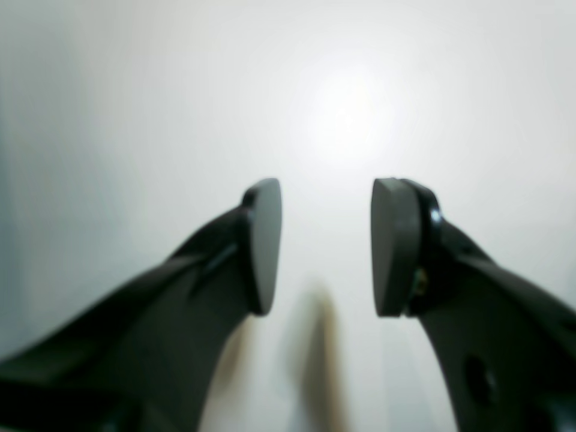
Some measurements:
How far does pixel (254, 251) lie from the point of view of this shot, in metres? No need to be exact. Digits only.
0.09
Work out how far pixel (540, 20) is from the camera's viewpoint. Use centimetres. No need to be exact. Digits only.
20
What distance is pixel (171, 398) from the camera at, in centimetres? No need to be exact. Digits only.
7
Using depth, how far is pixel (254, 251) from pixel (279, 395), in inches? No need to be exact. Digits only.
4
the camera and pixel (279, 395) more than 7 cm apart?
yes
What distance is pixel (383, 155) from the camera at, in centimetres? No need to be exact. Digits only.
19
